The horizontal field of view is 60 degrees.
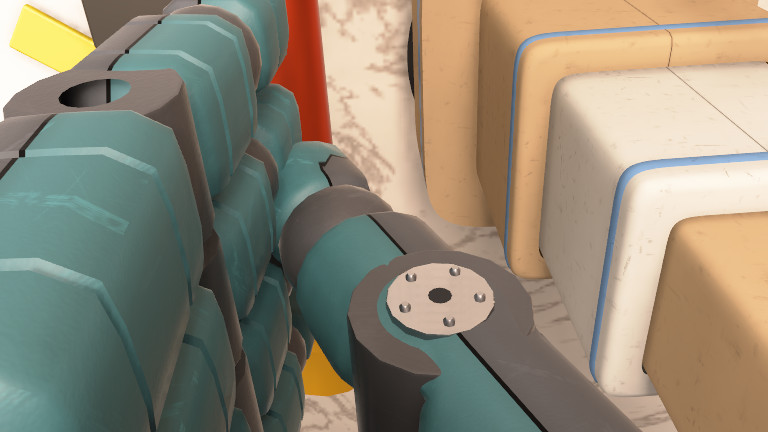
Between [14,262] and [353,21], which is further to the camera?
[353,21]

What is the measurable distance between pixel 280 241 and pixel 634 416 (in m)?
1.840

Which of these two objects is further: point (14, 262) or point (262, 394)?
point (262, 394)

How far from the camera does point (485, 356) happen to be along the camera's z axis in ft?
0.330

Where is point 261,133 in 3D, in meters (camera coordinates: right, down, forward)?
(-0.028, -0.019, 0.153)

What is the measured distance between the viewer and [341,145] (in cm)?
130.5

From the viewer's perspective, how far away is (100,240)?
66 mm

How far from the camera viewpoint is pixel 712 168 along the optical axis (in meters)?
0.554

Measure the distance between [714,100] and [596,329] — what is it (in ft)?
0.849

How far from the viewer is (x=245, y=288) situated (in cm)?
12.6

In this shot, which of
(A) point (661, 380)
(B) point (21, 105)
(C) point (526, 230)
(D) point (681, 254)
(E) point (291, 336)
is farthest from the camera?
(C) point (526, 230)

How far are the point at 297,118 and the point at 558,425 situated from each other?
0.107m

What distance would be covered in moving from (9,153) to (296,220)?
7.2 cm

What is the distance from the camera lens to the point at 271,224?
0.143 m

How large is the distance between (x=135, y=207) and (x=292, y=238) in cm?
7.2

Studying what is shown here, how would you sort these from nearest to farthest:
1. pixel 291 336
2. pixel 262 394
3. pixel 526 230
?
pixel 262 394, pixel 291 336, pixel 526 230

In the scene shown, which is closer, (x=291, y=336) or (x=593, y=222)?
(x=291, y=336)

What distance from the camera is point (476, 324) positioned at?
0.106 m

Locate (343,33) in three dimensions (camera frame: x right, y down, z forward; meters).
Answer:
(-0.072, -0.325, 1.188)

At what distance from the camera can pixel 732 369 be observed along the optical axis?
0.482m

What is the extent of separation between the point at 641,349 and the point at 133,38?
619 mm

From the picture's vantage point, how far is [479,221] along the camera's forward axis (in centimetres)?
117.7

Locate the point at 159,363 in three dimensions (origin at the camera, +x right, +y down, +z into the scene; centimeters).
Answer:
(-2.5, 1.6, 7.5)
